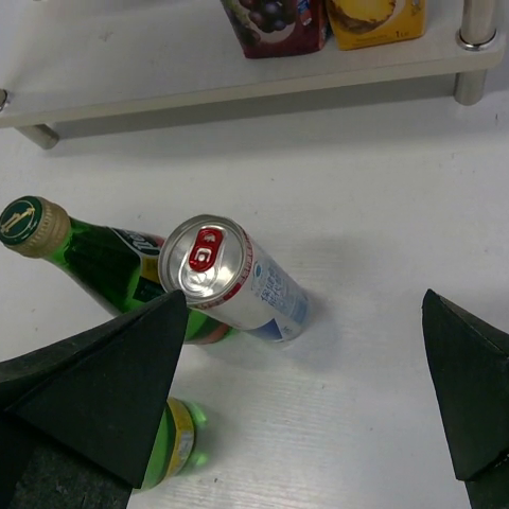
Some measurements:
For the fingertips to be even with the green bottle near 111,262, the arm must advance 0.057 m.
I need to move sideways to line up with the green bottle near 111,262, and the move is 0.106 m to the left.
Along the tool axis, the can near 231,281 sits beyond the tool tip by 0.044 m.
From the hand's current position, the can near 231,281 is to the left.
